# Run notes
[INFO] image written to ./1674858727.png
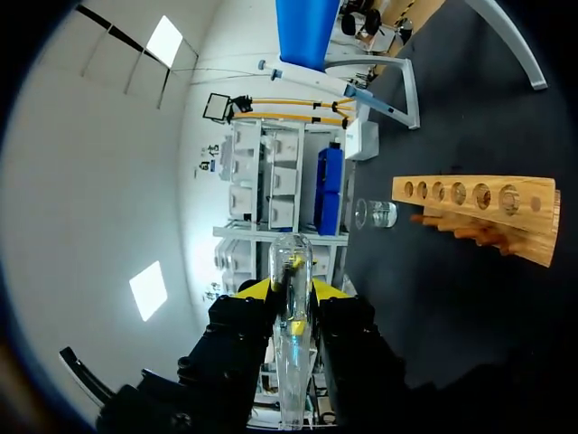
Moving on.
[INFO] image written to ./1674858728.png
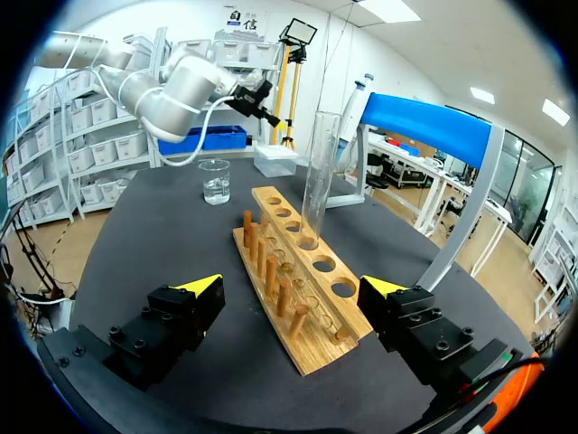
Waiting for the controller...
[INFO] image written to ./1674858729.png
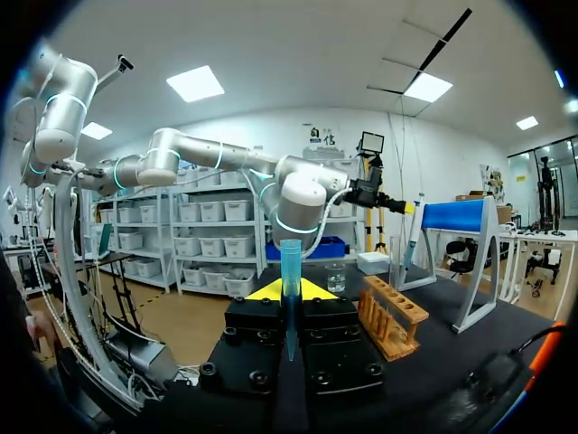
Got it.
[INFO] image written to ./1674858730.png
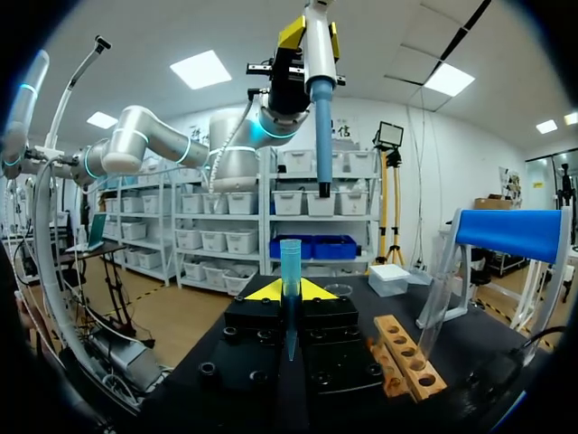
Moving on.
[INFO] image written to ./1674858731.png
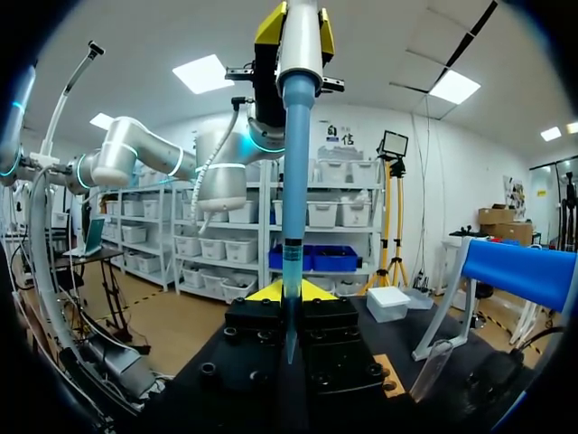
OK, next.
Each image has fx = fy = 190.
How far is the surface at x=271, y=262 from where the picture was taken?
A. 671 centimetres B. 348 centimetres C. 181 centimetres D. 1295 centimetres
C
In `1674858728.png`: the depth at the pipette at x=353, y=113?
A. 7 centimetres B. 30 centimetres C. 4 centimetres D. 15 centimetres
B
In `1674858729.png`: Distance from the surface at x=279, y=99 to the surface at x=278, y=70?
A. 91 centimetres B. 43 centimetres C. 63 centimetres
C
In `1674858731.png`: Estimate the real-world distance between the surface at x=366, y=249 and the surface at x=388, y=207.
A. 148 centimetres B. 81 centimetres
B
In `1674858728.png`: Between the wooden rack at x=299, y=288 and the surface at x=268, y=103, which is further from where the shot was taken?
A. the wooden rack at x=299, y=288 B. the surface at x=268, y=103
B
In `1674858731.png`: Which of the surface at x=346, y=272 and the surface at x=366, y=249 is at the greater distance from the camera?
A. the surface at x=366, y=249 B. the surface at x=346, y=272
A
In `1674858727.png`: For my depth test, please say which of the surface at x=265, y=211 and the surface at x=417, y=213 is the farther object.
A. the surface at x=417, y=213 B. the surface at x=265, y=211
B
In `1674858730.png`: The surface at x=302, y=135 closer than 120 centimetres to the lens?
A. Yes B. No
B
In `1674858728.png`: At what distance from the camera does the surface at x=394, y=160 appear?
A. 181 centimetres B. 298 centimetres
B
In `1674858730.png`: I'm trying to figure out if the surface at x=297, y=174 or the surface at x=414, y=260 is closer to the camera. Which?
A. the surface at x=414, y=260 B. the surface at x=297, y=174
B
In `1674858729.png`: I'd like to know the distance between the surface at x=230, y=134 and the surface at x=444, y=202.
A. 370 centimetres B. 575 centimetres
A
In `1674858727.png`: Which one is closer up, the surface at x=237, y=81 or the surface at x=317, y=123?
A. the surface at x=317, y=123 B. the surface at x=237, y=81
A
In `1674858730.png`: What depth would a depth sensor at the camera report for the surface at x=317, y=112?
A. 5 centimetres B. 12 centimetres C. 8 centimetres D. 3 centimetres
B
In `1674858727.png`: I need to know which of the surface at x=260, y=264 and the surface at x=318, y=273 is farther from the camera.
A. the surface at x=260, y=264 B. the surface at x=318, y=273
A
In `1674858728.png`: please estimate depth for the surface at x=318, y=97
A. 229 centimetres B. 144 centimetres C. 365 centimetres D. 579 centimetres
A
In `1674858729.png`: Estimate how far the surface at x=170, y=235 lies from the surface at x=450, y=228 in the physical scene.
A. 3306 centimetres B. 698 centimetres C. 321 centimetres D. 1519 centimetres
C
